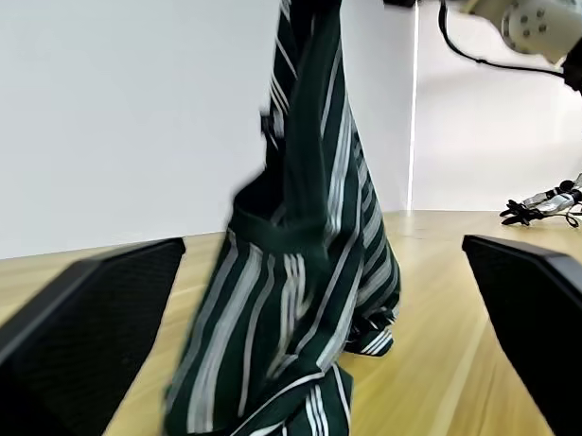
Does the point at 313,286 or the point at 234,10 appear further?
the point at 234,10

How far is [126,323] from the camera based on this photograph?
0.067 metres

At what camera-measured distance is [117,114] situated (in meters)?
0.572

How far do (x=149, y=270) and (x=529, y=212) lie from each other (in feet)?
3.467

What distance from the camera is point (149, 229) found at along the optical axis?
63.5 cm

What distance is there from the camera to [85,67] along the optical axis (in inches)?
20.73

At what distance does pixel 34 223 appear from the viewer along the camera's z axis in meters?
0.503

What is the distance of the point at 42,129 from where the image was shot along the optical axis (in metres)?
0.495

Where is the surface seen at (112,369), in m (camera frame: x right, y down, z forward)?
(-0.039, 0.033, 0.062)

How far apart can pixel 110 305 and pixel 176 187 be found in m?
0.644

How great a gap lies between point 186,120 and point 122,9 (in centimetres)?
21.3

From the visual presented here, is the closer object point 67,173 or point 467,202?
point 67,173

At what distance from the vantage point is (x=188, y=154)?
670 millimetres

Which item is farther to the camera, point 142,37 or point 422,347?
point 142,37

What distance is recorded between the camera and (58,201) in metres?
0.523

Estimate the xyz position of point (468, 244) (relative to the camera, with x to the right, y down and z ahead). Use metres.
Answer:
(0.060, 0.009, 0.095)

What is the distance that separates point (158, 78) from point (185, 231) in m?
0.330
